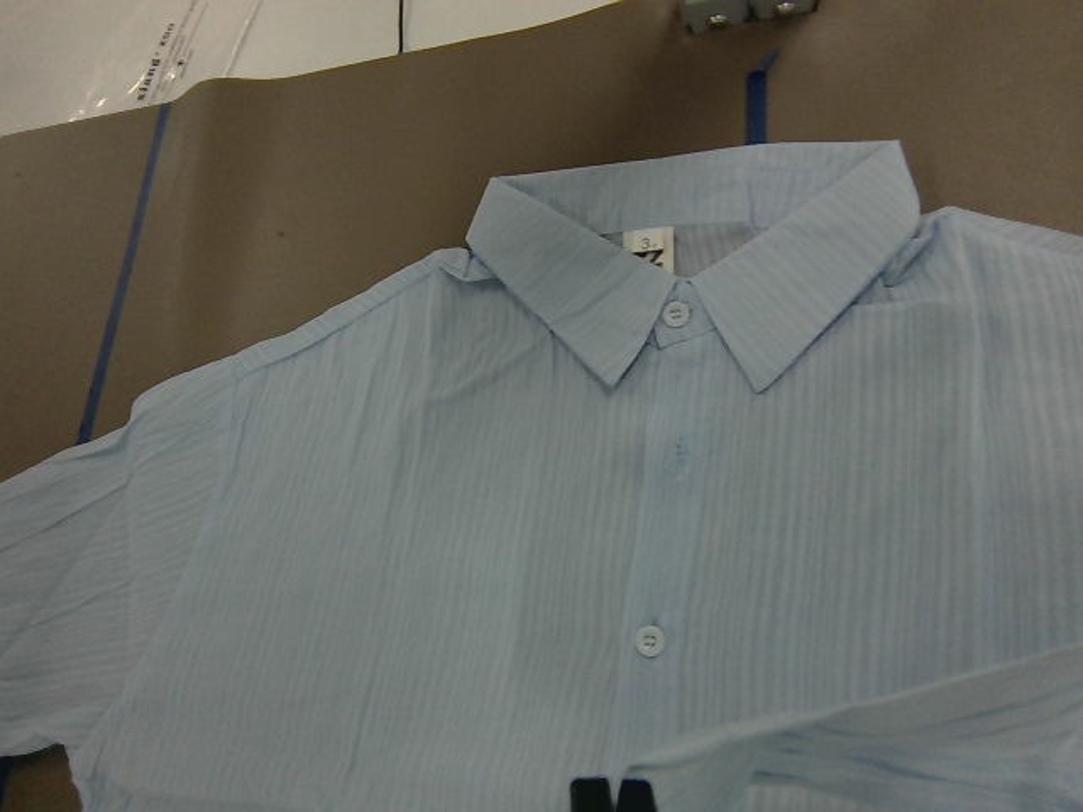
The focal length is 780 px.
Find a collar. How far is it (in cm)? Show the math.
Pixel: (836, 203)
Edges: (519, 298), (895, 251)
Apparent size = sqrt((895 - 519)**2 + (298 - 251)**2) = 379 px
Actual size ~ 17.3 cm
Depth = focal length * actual size / apparent size = 780 * 17.3 / 379 = 35.6 cm
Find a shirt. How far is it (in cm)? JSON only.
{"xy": [720, 532], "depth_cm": 32.9}
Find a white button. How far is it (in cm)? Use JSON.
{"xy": [648, 638], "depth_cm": 32.4}
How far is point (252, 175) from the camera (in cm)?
49.0
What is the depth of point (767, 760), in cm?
28.3
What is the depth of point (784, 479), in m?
0.33
